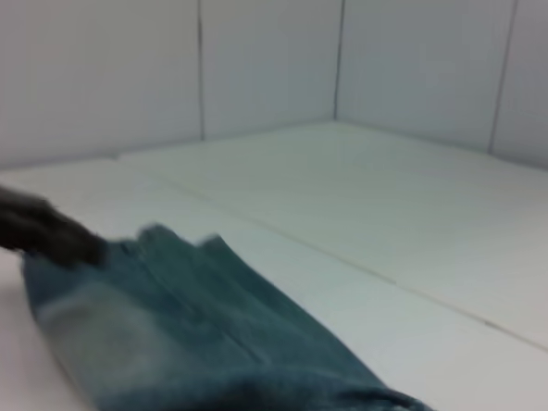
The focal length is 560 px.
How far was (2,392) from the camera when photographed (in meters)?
0.38

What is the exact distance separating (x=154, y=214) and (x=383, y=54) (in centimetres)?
69.8

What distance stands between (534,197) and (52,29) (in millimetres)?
766

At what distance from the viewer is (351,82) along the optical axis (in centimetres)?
126.9

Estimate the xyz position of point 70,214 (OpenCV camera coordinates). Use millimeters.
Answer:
(-252, 11, 704)

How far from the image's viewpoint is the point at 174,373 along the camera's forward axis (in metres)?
0.39

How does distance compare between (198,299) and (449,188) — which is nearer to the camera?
(198,299)

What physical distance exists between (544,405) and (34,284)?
0.42 metres

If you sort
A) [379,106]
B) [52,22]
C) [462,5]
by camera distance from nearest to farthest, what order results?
[52,22]
[462,5]
[379,106]

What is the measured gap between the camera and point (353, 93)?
4.175 feet

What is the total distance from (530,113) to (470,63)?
14.7 cm

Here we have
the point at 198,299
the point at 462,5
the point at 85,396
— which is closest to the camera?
the point at 85,396

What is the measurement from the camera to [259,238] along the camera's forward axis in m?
0.66

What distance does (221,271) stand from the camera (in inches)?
21.30

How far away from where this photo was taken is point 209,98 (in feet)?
3.50

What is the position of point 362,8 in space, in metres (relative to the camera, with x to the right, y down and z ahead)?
(0.188, -0.418, 1.200)

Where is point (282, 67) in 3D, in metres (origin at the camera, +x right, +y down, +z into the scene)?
(0.018, -0.285, 1.159)

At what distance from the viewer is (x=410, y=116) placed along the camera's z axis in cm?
119.3

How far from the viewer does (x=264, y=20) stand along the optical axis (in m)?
1.09

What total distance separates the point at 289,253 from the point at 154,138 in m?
0.49

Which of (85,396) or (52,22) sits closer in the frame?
(85,396)

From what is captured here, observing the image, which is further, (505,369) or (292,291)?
(292,291)

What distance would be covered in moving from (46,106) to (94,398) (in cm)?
62.2
